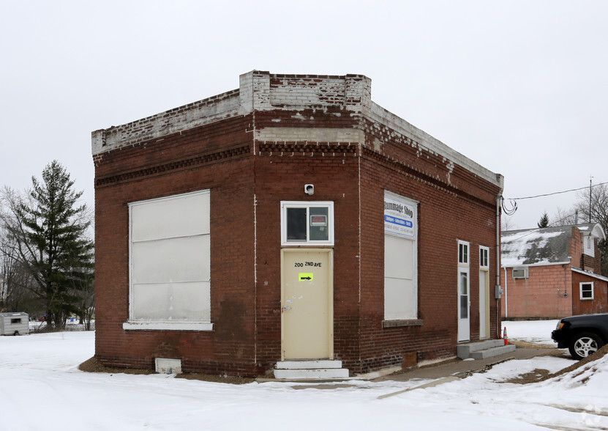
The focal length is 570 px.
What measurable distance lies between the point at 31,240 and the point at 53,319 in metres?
6.80

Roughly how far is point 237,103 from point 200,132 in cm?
116

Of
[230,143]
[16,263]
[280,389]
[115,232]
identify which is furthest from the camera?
[16,263]

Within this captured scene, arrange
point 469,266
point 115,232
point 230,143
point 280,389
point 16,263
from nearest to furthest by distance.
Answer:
point 280,389
point 230,143
point 115,232
point 469,266
point 16,263

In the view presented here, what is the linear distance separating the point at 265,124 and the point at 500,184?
36.3 feet

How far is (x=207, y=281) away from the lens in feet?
38.6

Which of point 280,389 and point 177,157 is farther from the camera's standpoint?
point 177,157

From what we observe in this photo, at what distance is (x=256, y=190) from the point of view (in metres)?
11.0

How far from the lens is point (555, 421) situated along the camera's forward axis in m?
7.46

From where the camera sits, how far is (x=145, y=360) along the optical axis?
41.2ft

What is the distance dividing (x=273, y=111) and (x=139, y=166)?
3.91 meters

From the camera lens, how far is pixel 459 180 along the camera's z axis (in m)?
16.0

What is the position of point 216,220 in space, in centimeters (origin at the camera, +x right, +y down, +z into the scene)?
(-177, 11, 1165)

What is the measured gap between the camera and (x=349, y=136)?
1127 centimetres

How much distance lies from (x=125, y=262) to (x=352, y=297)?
565 cm

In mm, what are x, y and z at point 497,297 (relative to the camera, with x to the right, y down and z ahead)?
(6210, 2636, 18344)

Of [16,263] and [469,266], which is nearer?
[469,266]

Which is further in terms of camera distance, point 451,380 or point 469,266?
point 469,266

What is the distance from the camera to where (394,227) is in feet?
41.6

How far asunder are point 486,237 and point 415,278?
576 centimetres

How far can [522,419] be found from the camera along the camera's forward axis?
7566mm

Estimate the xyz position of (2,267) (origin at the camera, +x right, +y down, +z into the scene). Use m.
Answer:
(-33.63, 5.76, 63.91)

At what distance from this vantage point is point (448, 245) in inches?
599
